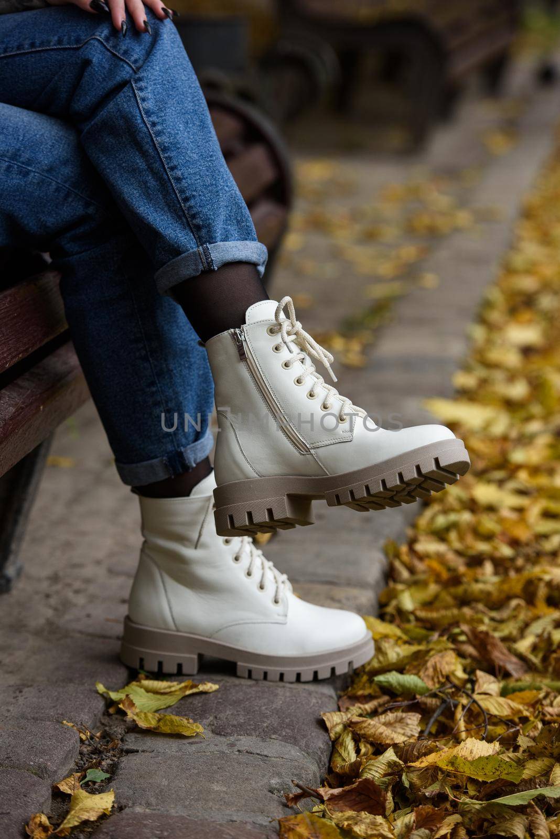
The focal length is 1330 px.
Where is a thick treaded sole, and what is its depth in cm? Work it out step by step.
Location: (337, 490)
Endpoints: (216, 515), (467, 462)
Size in pixels = √((467 - 216)² + (515 - 462)²) = 257 px
True size ≈ 27.2 cm
Distance = focal length × true size / size in pixels = 1330 × 27.2 / 257 = 140.8 cm
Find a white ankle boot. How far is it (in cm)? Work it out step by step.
Location: (307, 433)
Endpoints: (214, 380), (425, 496)
Size in pixels = √((425 - 214)² + (496 - 380)²) = 241 px
True size ≈ 25.7 cm
Distance = focal length × true size / size in pixels = 1330 × 25.7 / 241 = 141.8 cm
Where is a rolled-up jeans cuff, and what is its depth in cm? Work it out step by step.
Location: (210, 262)
Endpoints: (156, 276), (264, 247)
Size in pixels = √((264 - 156)² + (276 - 247)²) = 112 px
True size ≈ 11.8 cm
Distance = focal length × true size / size in pixels = 1330 × 11.8 / 112 = 140.1 cm
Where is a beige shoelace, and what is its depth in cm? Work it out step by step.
Location: (313, 352)
Endpoints: (278, 304), (346, 418)
Size in pixels = √((346 - 278)² + (418 - 304)²) = 133 px
True size ≈ 14.4 cm
Distance = focal length × true size / size in pixels = 1330 × 14.4 / 133 = 144.0 cm
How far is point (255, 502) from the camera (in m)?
1.41
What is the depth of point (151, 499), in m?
1.51
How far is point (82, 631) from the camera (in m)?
1.64
